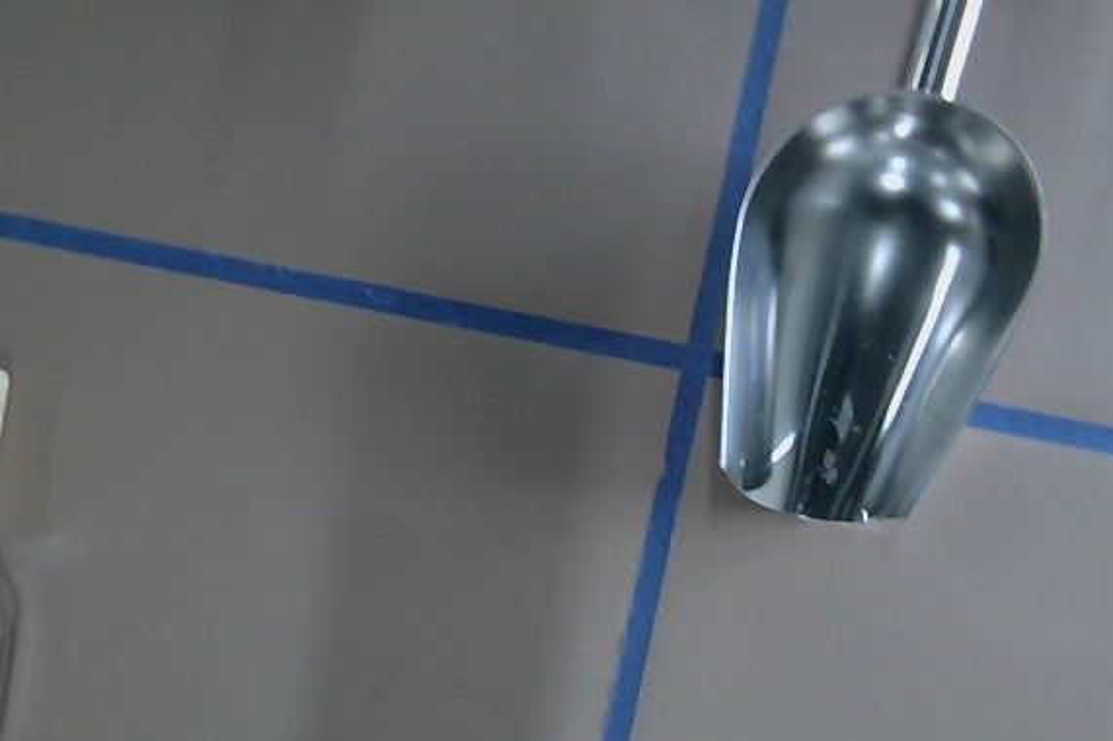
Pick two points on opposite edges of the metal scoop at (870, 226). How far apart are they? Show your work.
Real span ≈ 9.5 cm
Edge pixels: (754, 180), (1026, 289)
Apparent span = √((1026 - 754)² + (289 - 180)²) = 293 px
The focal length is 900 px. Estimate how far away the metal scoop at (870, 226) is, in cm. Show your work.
Depth = focal length · real span / apparent span = 900 · 9.5 / 293 = 29.2 cm
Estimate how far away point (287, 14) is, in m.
0.343
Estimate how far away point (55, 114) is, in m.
0.348
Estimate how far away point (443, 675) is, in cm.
34.3
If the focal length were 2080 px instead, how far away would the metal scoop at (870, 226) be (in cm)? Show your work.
Depth = focal length · real span / apparent span = 2080 · 9.5 / 293 = 67.4 cm
